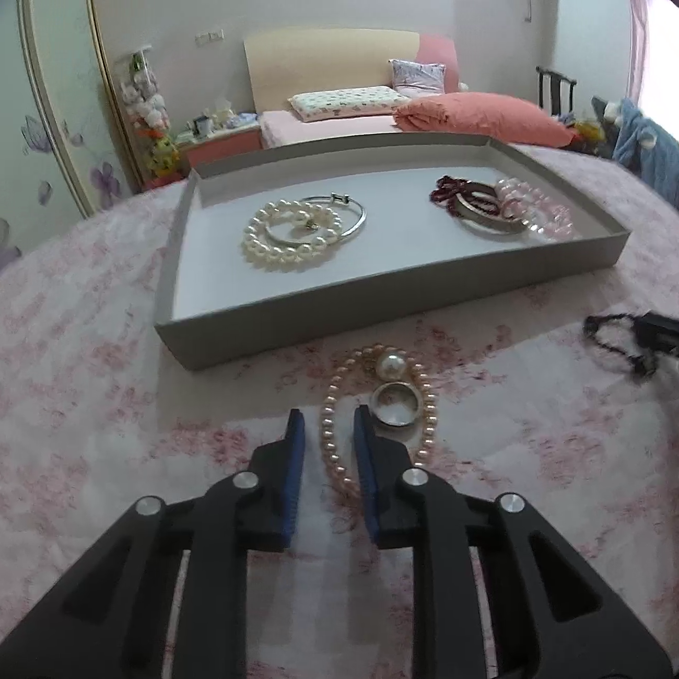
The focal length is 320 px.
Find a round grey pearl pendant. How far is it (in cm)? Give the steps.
Position in the image: (389, 366)
Edges: (375, 366), (407, 366)
Size in the image = 407 - 375 = 32 px
Real size: about 1.5 cm
Depth = focal length * real size / size in the image = 320 * 1.5 / 32 = 15.0 cm
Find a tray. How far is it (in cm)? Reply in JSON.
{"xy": [410, 272], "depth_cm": 13.4}
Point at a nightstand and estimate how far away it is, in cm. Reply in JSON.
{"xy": [227, 142], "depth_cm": 151.6}
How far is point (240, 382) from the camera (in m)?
0.145
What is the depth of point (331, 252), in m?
0.198
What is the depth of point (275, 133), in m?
1.343
